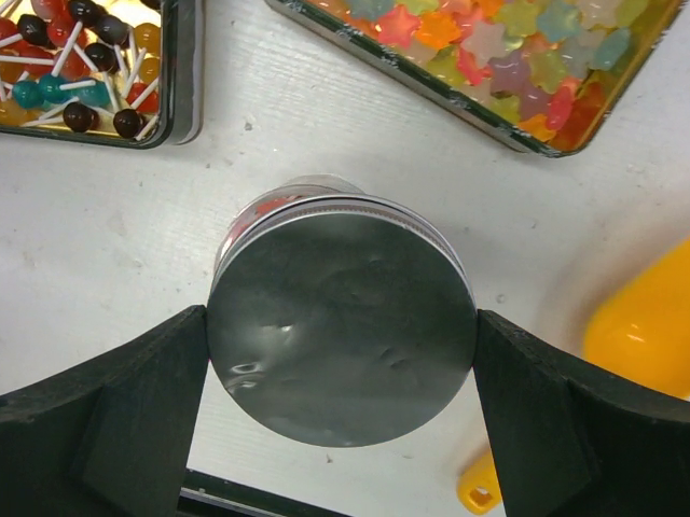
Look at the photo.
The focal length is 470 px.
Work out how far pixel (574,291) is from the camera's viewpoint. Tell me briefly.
The depth is 270 millimeters.
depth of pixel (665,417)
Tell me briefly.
About 61 millimeters.
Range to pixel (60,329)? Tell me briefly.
284 millimeters or so.
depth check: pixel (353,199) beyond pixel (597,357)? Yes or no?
no
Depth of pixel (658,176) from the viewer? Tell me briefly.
Looks like 252 millimeters.
